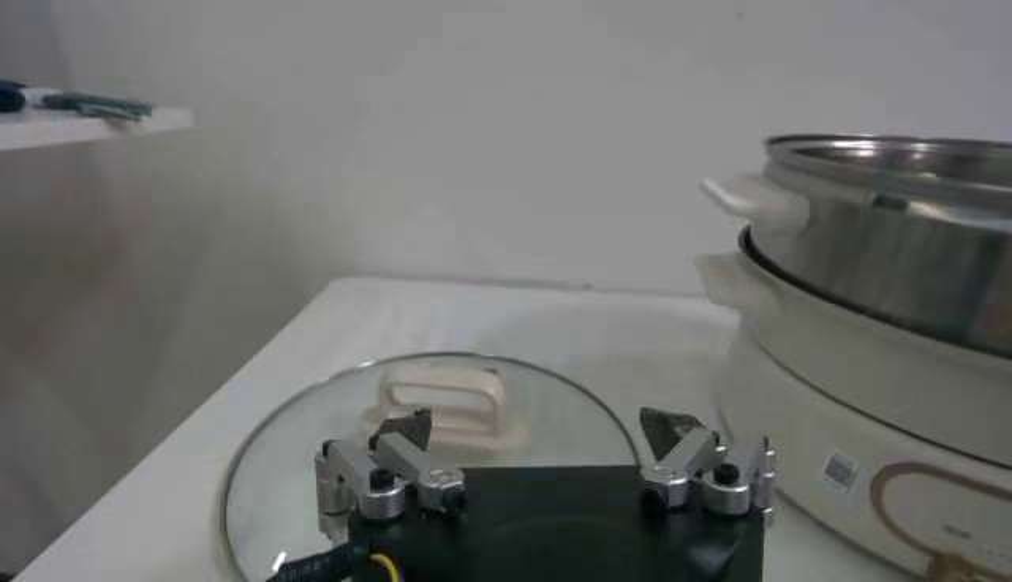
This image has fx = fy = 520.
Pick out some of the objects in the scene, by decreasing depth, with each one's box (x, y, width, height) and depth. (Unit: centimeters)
white wall shelf: [0, 108, 193, 44], 37.4 cm
glass pot lid: [220, 353, 417, 229], 35.4 cm
white electric cooker: [697, 236, 315, 344], 27.2 cm
stainless steel steamer pot: [702, 134, 310, 223], 24.1 cm

